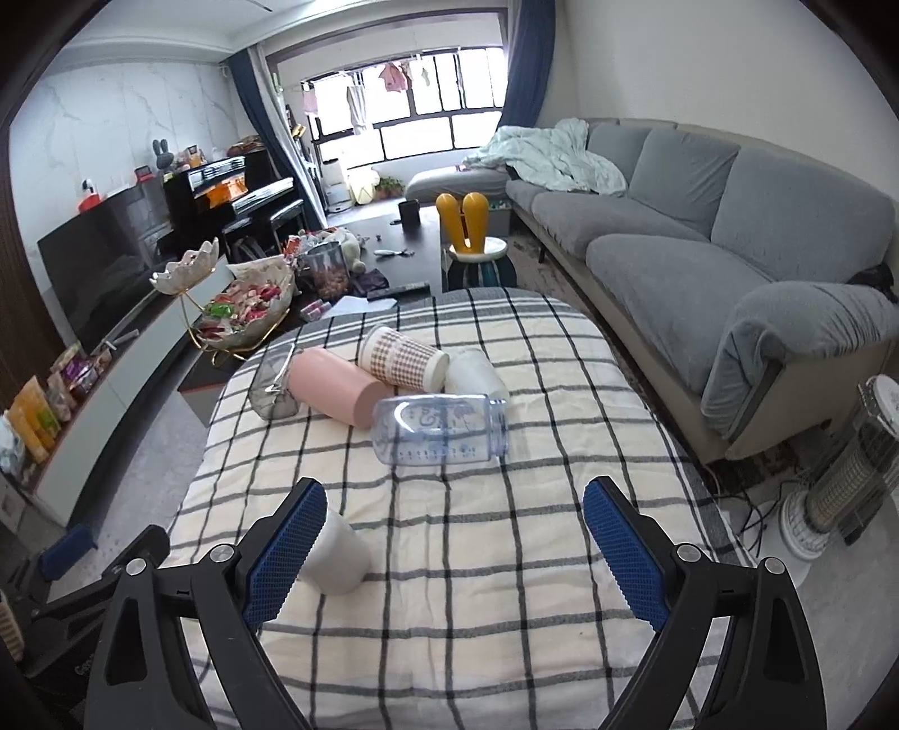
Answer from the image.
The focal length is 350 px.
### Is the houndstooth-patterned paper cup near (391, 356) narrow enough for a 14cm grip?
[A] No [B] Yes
B

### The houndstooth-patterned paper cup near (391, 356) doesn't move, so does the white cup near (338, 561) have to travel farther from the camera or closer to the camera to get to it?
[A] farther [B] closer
A

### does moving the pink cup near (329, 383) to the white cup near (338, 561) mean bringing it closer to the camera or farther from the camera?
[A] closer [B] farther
A

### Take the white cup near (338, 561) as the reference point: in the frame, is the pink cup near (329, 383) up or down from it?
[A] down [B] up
B

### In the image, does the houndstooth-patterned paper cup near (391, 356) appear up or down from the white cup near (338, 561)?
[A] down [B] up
B

